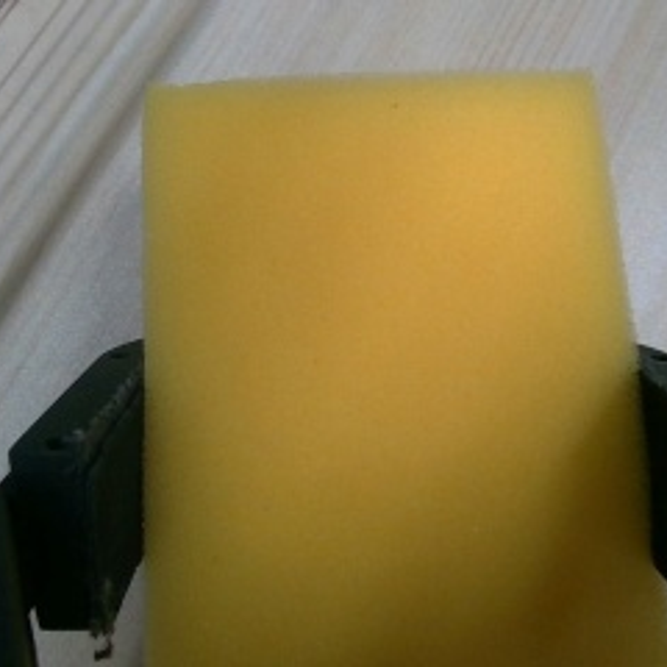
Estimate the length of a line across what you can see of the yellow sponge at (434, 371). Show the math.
Actual span ≈ 6.6 cm
Edges: (148, 371), (635, 371)
Span in pixels = 635 − 148 = 487 px
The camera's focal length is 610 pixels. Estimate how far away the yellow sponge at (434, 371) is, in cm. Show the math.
Depth = focal length × actual span ÷ span in pixels = 610 × 6.6 ÷ 487 = 8.3 cm
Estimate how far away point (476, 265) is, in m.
0.081
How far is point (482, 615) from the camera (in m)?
0.075
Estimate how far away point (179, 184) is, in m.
0.082
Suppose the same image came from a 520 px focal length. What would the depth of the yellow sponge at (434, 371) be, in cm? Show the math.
Depth = focal length × actual span ÷ span in pixels = 520 × 6.6 ÷ 487 = 7.0 cm
